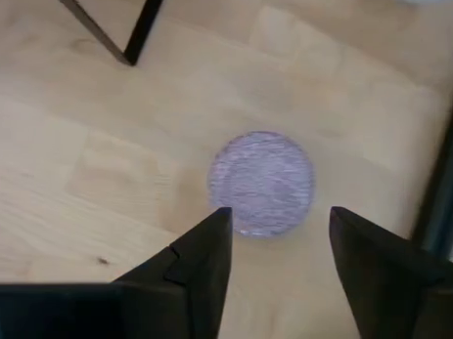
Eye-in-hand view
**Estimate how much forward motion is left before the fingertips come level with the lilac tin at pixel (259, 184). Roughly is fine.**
roughly 0.07 meters

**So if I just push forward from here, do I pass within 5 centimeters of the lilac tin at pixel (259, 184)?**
yes

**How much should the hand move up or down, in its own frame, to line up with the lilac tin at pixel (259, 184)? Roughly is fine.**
0.02 meters down

